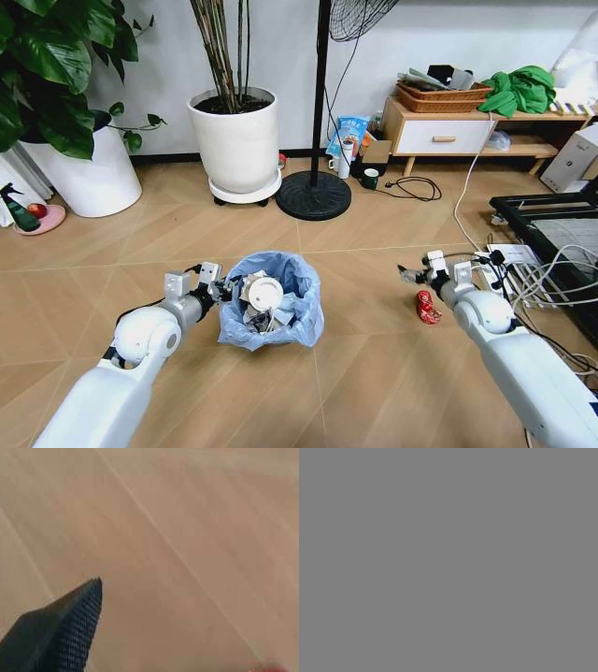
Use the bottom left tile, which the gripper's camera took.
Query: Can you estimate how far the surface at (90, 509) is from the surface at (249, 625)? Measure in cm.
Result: 23 centimetres.
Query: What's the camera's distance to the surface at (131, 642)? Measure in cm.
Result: 34 centimetres.
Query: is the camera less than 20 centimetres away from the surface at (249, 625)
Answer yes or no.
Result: No.
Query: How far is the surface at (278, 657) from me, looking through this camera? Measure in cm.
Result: 33 centimetres.
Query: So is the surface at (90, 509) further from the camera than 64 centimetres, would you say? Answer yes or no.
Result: No.
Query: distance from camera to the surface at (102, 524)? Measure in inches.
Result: 16 inches.
